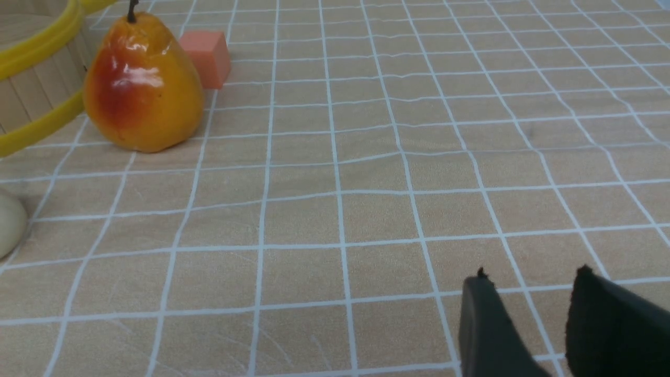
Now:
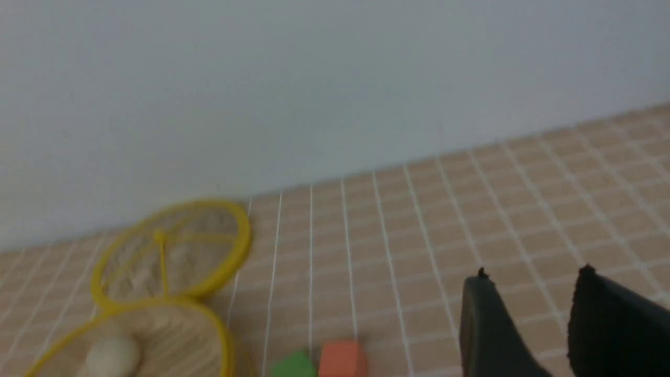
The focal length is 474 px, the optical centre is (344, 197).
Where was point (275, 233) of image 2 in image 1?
out of view
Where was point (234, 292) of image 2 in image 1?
out of view
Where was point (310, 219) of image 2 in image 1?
out of view
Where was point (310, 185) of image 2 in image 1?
out of view
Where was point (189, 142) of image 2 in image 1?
out of view
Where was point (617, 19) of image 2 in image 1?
out of view
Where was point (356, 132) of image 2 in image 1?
out of view
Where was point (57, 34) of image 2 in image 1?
out of view
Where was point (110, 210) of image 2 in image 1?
out of view
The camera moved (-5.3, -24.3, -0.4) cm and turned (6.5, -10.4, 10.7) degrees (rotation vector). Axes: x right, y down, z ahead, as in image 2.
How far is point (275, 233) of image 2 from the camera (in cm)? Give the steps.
Same point in image 1: out of view, so can't triangulate
Depth by eye ≈ 65.5 cm
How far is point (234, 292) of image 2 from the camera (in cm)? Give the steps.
Same point in image 1: out of view, so can't triangulate
Depth by eye ≈ 58.4 cm
